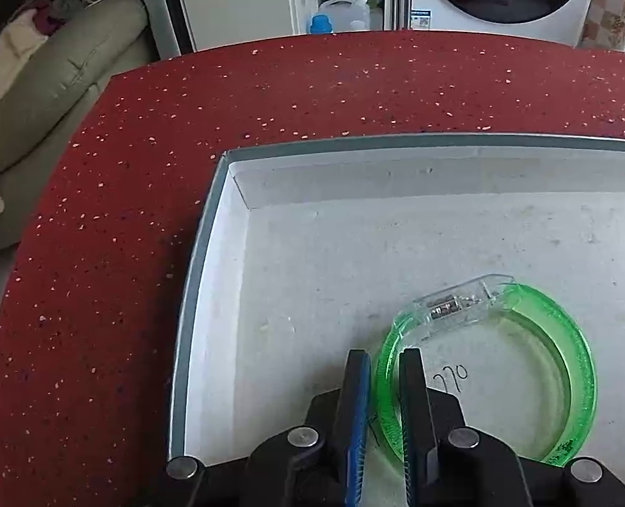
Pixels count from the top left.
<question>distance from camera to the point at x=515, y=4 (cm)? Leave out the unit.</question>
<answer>86.6</answer>
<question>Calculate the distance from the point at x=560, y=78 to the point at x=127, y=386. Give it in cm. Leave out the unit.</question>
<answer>32.1</answer>
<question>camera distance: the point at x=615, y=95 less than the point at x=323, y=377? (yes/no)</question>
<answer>No</answer>
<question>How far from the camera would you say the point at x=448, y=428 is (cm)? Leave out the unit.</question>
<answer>7.9</answer>
